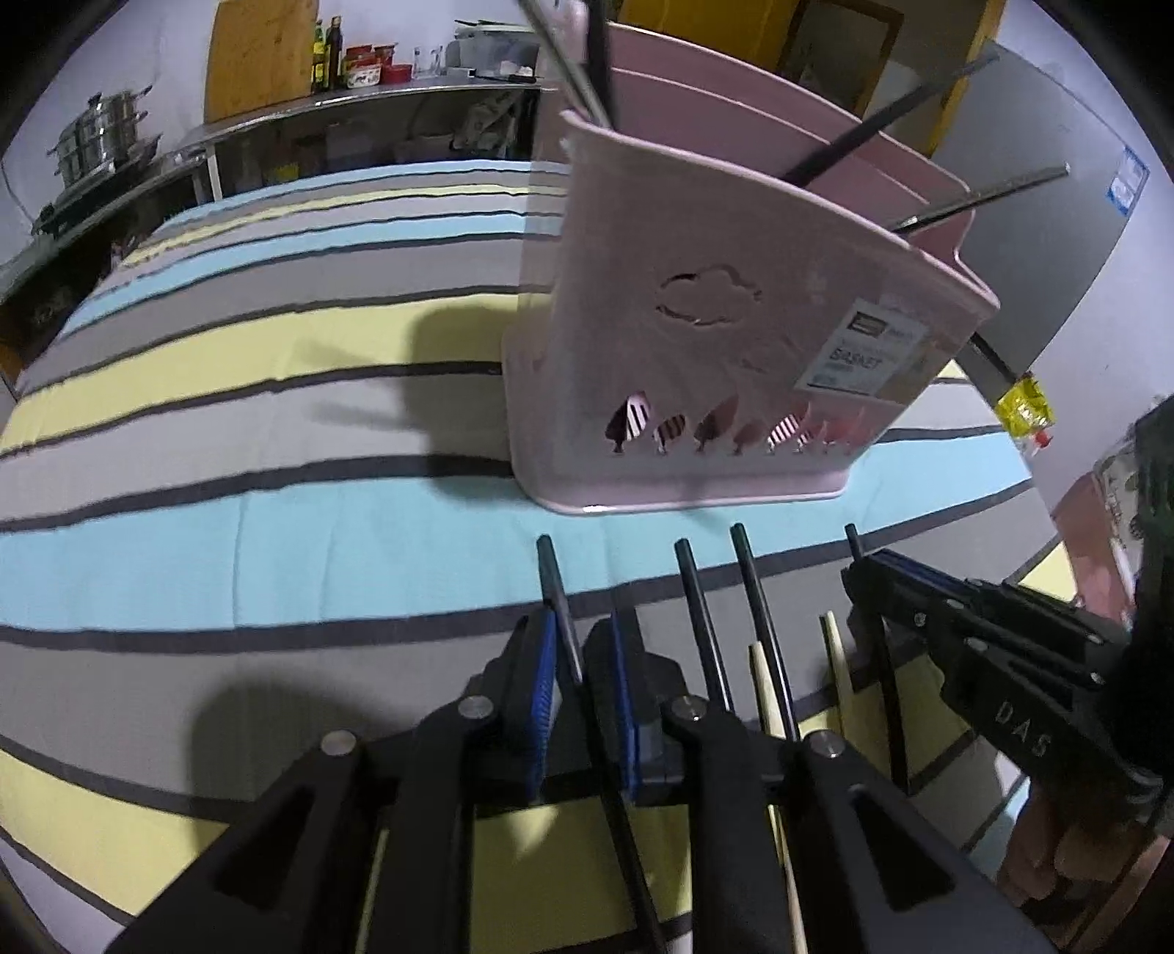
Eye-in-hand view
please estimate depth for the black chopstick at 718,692 The black chopstick at 718,692 sits about 11.8 cm away.
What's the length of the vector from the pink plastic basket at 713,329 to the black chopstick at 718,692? Looks like 9.8 cm.
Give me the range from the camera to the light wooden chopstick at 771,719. About 11.7 cm from the camera.
